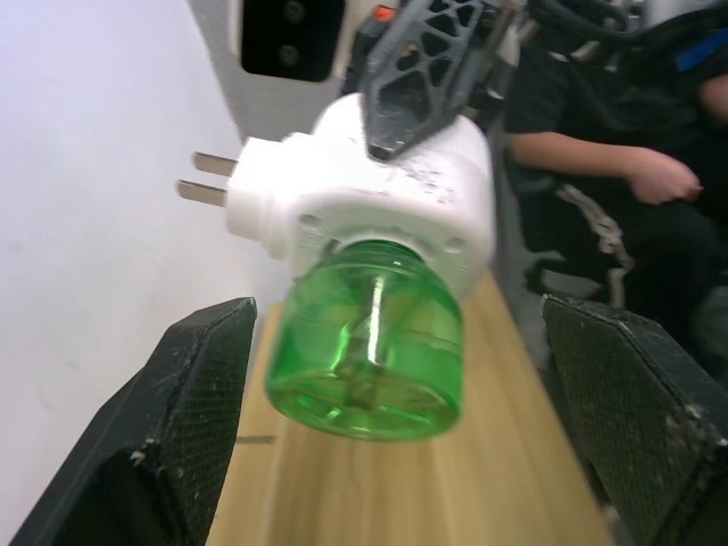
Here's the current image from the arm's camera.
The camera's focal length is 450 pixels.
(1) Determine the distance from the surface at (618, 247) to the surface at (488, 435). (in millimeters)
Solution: 701 millimeters
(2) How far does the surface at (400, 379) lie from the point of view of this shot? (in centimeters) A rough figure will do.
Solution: 8 centimeters, roughly.
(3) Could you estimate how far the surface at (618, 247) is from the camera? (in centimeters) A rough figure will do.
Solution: Close to 91 centimeters.
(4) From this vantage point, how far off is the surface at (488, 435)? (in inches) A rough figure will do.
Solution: Depth: 15 inches.
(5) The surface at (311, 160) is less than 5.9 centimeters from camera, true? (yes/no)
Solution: No
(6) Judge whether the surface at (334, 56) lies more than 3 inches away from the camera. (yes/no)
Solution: Yes
